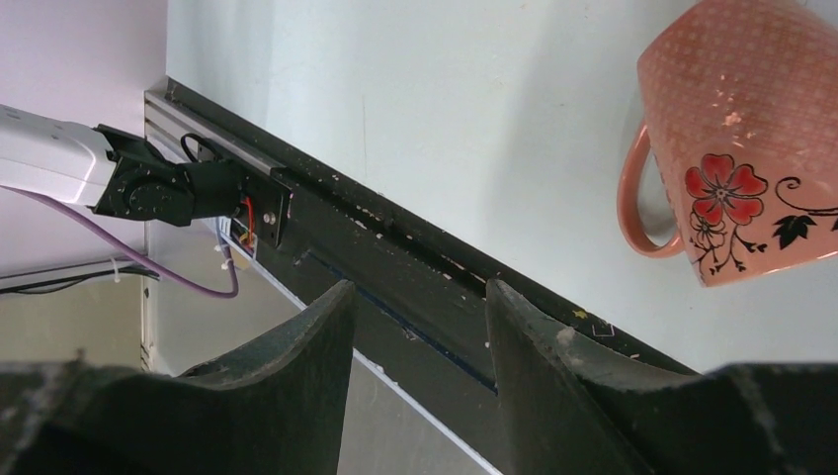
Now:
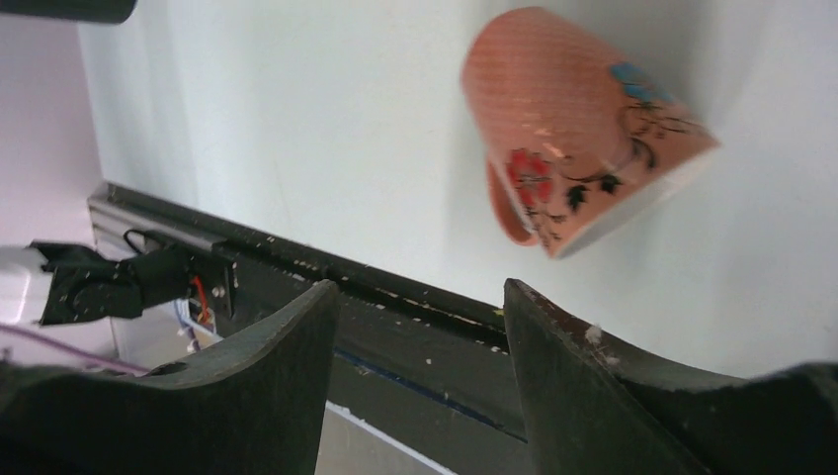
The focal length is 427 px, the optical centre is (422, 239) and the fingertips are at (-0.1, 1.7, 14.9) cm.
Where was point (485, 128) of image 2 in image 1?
[668, 118]
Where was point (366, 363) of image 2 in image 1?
[415, 329]
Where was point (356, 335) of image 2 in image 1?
[410, 298]
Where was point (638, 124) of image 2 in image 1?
out of view
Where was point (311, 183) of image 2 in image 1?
[400, 129]
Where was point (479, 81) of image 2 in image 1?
[672, 62]
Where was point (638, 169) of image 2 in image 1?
out of view
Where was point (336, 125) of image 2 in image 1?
[446, 73]
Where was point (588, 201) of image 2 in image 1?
[808, 237]
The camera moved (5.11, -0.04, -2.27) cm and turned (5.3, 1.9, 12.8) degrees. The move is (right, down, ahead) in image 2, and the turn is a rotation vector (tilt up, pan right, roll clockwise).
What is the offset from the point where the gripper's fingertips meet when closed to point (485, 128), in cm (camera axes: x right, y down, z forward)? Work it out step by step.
Same point in image 1: (668, 118)
Lens distortion: small
Without the rotation = (668, 118) rotated by (-5.3, -1.9, -12.8) degrees = (616, 114)
Disparity in x = 616 − 485 = 131 px
Pixels from centre = 616 − 422 = 194 px
Depth = (focal length × move right − pixels from centre × move ahead) ÷ disparity = (427 × 5.11 − 194 × (-2.27)) ÷ 131 = (2181.97 − (-440.38)) ÷ 131 = 2622.35 ÷ 131 = 20.0 cm
Right of the camera = (x − centre x) × depth ÷ focal length = (485 − 422) × 20.0 ÷ 427 = 3.0 cm
Down from the camera = (y − centre y) × depth ÷ focal length = (128 − 239) × 20.0 ÷ 427 = -5.2 cm
Offset = (right, down, depth) − fingertips = (3.0, -5.2, 20.0) − (-0.1, 1.7, 14.9) = (3.1, -6.9, 5.1) cm
Between the fingers? no
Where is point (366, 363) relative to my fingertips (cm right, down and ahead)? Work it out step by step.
Same point in image 1: (415, 329)
Lens distortion: small
Without the rotation = (415, 329) rotated by (-5.3, -1.9, -12.8) degrees = (426, 372)
Disparity in x = 426 − 366 = 60 px
Pixels from centre = 426 − 422 = 4 px
Depth = (focal length × move right − pixels from centre × move ahead) ÷ disparity = (427 × 5.11 − 4 × (-2.27)) ÷ 60 = (2181.97 − (-9.08)) ÷ 60 = 2191.05 ÷ 60 = 36.5 cm
Right of the camera = (x − centre x) × depth ÷ focal length = (366 − 422) × 36.5 ÷ 427 = -4.8 cm
Down from the camera = (y − centre y) × depth ÷ focal length = (363 − 239) × 36.5 ÷ 427 = 10.6 cm
Offset = (right, down, depth) − fingertips = (-4.8, 10.6, 36.5) − (-0.1, 1.7, 14.9) = (-4.7, 8.9, 21.6) cm
Between the fingers? no
